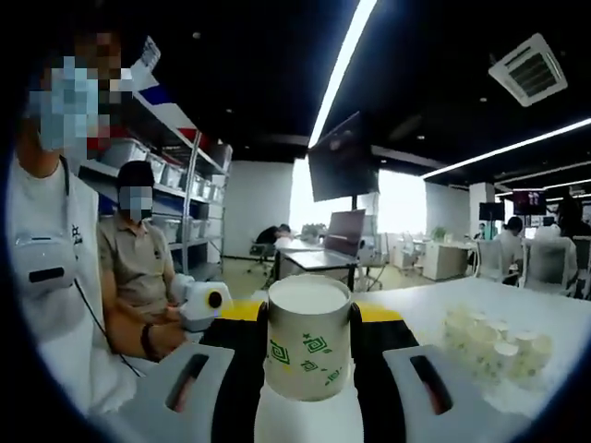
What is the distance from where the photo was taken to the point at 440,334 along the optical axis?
344 mm

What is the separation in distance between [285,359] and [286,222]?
4795 millimetres

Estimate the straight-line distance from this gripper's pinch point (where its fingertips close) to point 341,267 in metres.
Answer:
0.718

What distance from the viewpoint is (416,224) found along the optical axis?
16.409 feet

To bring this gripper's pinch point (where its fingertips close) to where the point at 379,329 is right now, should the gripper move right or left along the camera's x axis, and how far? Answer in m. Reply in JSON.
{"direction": "right", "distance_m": 0.023}

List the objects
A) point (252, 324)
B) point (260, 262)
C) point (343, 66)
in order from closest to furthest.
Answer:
point (252, 324)
point (343, 66)
point (260, 262)

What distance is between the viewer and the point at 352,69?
6.396ft

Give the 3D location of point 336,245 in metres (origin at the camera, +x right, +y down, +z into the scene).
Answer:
(0.163, 0.165, 1.040)

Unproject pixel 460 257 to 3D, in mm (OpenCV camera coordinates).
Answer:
(3100, 861, 2979)

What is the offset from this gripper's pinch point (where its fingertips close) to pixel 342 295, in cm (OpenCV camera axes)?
(0.9, -0.8, -2.2)

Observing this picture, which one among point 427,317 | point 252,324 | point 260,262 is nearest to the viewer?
point 252,324

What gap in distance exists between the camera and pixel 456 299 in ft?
1.794

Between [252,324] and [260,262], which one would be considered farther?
[260,262]

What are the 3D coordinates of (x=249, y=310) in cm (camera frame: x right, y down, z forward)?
(-2.9, 5.0, 8.9)

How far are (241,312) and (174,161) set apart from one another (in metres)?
2.968

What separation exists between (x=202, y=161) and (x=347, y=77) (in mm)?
2311

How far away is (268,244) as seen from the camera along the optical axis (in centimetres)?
361.2

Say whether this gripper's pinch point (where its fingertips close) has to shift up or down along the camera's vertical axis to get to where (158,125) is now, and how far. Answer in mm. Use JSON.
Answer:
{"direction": "up", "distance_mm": 878}

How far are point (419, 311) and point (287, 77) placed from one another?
9.127ft

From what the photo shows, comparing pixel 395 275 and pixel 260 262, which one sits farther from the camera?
pixel 260 262

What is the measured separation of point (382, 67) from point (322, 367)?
272.0cm

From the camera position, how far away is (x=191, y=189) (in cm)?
203.7

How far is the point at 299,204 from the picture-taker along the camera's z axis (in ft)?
16.172

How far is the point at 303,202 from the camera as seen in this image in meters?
4.935

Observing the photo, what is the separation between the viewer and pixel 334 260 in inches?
35.06

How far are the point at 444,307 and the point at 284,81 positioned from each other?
289.6 cm
